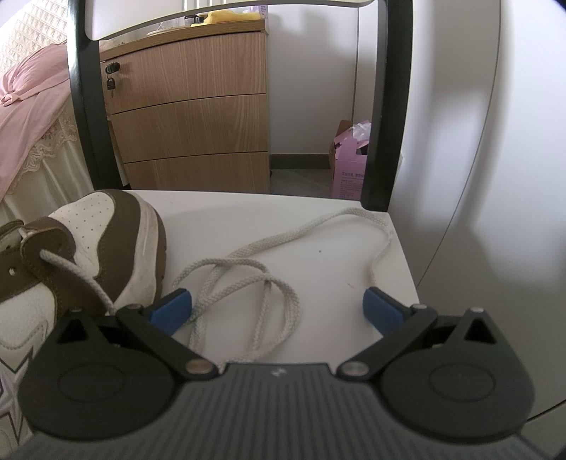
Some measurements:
For point (294, 232) and point (183, 120), which is farther from the camera?

I think point (183, 120).

How far is point (291, 88) from me, looking through this camera in mm?

About 910 mm.

How far back from the lens is point (461, 117) in mm?

About 333 mm from the camera.

Taking depth into account, what's the distance between point (241, 140) and point (294, 232) in mm?

Looks like 459 mm.

Depth comparison between point (258, 172) and point (299, 85): which is farther?

Point (299, 85) is further.

please estimate depth for point (241, 140)
Give it in mm.

I'd estimate 598 mm.

